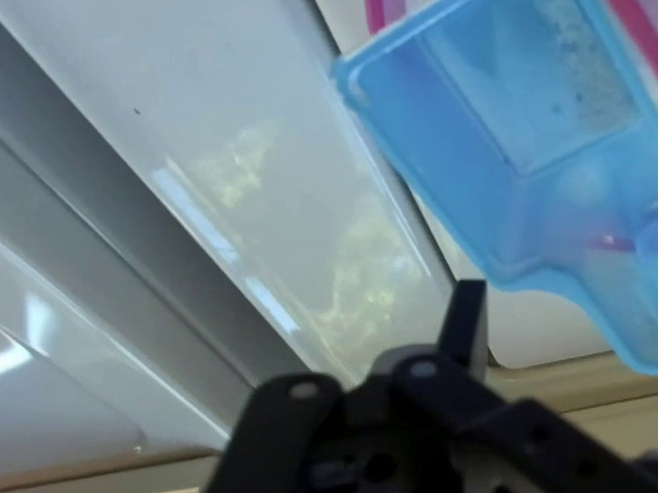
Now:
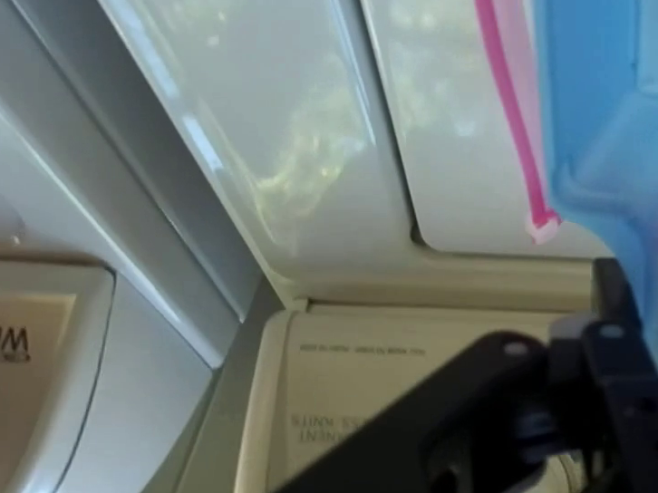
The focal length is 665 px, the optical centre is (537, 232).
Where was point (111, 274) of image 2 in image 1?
hidden
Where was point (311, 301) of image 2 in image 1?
hidden
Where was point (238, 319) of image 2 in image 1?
hidden
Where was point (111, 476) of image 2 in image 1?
out of view
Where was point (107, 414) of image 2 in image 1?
out of view
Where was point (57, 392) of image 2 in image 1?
out of view
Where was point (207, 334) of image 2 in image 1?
hidden
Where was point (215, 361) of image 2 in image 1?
out of view
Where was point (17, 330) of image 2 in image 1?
out of view
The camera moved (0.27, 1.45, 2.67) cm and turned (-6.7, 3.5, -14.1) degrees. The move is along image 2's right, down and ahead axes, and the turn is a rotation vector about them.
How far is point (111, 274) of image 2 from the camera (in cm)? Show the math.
In image 1: hidden, so can't triangulate
Depth by eye ≈ 35.8 cm
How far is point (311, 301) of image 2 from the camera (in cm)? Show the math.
In image 1: hidden, so can't triangulate
Depth by eye ≈ 37.2 cm
